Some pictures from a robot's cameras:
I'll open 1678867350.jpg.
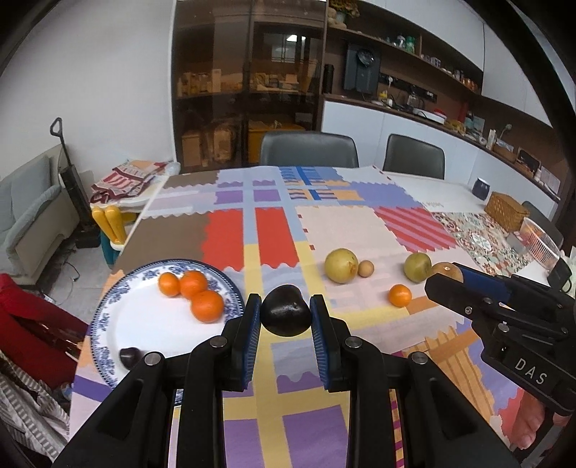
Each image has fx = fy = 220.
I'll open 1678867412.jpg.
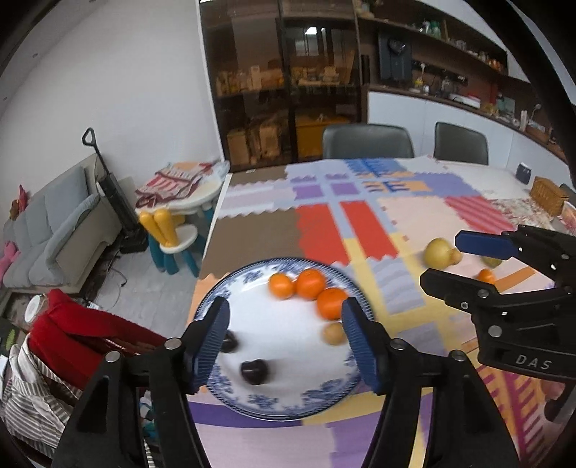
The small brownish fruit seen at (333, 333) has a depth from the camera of 214 mm.
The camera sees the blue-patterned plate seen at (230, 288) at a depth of 289 mm.
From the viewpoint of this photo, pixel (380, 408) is 162 mm away.
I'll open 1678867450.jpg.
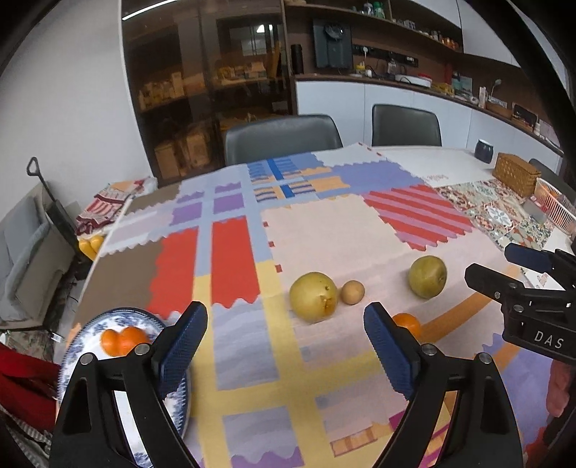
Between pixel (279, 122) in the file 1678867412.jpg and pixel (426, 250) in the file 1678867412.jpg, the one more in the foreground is pixel (426, 250) in the file 1678867412.jpg.
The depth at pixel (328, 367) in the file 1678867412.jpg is 201 mm.
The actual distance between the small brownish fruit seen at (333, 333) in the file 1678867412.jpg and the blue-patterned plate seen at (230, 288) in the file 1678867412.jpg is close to 149 mm.
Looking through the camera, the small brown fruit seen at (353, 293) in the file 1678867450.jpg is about 217 mm away.
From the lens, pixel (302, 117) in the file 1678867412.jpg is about 1192 mm away.
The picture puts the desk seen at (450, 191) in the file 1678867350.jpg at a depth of 713 mm.
